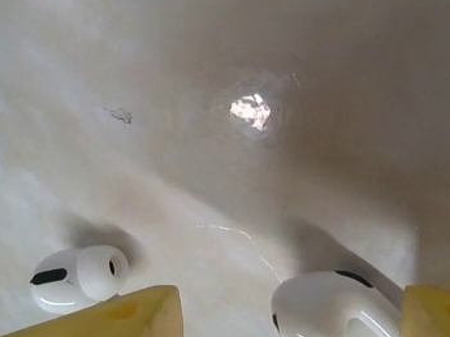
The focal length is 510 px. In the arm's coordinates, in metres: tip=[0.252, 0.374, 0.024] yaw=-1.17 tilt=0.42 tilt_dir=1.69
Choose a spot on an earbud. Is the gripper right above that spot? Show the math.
Earbud: pixel (316, 303)
Where the gripper would land: (297, 302)
Gap right in the picture ≈ 0.003 m
Gap up in the picture ≈ 0.000 m
Picture right, in the arm's axes = (cos(yaw), sin(yaw)) = (cos(-1.17), sin(-1.17)) = (0.390, -0.921)
Picture up, in the arm's axes = (-sin(yaw), cos(yaw)) = (0.921, 0.390)
Move = gap right × picture right + gap up × picture up = 0.003 × (0.390, -0.921) + 0.000 × (0.921, 0.390) = (0.001, -0.003) m
New position = tip + move = (0.252, 0.374) + (0.001, -0.003) = (0.253, 0.371) m
Distance to move = √(0.001² + (-0.003)²) = 0.003 m
Lined up (within 0.02 m)? 0.003 < 0.02, so yes
